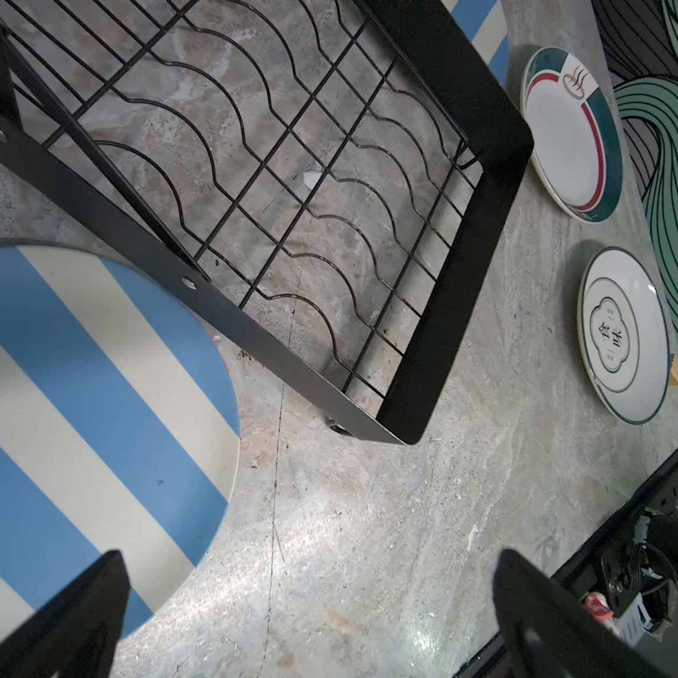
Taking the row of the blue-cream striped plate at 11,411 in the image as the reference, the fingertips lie below it.
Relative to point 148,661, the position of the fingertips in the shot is higher.
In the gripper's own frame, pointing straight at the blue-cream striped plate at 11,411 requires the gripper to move down.
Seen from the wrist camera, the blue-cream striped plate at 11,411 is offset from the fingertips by 15.1cm to the left.
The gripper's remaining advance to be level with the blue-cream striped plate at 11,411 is 10.1cm.
